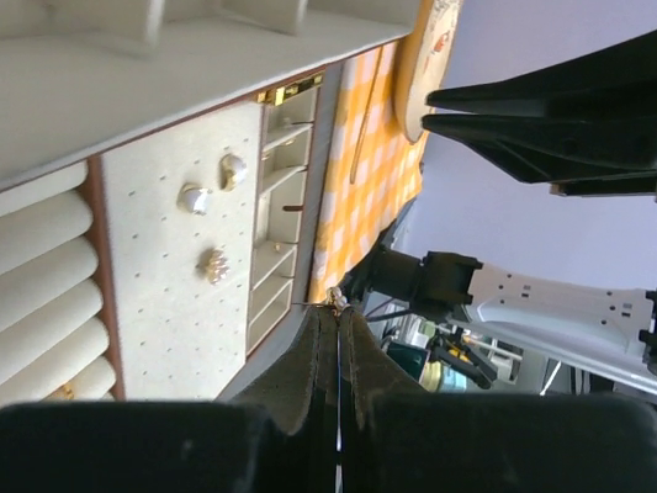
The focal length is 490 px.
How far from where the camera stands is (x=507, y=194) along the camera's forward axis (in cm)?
85.6

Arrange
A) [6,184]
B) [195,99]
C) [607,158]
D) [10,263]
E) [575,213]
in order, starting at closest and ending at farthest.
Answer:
[6,184], [195,99], [10,263], [607,158], [575,213]

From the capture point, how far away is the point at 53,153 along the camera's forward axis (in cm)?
6.6

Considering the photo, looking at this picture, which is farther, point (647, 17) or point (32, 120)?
point (647, 17)

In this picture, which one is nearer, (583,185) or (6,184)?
(6,184)

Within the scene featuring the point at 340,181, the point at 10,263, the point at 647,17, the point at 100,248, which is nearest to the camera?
the point at 10,263

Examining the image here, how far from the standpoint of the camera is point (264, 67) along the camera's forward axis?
122 mm

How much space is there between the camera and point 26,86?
85 mm

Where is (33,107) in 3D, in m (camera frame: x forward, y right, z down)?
(0.077, -0.046, -0.022)

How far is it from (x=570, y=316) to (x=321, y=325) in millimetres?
491

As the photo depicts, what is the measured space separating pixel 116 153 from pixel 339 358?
0.280 ft

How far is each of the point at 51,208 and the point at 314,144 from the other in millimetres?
234

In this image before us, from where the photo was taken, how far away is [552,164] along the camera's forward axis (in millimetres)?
269

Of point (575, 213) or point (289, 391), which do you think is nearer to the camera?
point (289, 391)

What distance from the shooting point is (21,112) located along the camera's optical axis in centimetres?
7.5

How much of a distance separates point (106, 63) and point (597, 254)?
91.3cm

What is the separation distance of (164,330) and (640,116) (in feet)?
0.718

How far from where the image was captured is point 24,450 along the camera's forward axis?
3.2 centimetres

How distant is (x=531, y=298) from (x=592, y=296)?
0.209ft

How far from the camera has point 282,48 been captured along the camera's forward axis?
14.5 centimetres

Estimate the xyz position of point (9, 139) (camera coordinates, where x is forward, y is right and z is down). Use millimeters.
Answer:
(66, -43, -14)

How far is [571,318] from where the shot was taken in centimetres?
52.3

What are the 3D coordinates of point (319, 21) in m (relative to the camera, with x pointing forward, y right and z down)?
(0.210, -0.004, -0.097)
